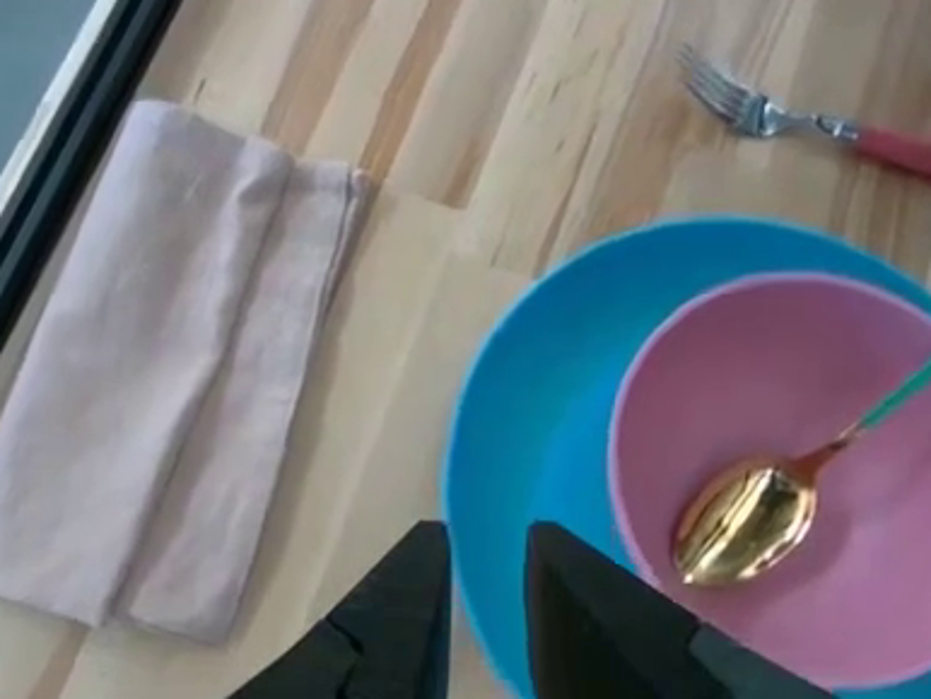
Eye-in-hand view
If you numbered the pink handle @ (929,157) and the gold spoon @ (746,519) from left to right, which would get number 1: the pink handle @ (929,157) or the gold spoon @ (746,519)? The gold spoon
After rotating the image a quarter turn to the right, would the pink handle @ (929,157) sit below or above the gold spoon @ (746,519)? Below
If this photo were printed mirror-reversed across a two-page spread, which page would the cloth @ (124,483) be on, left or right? Right
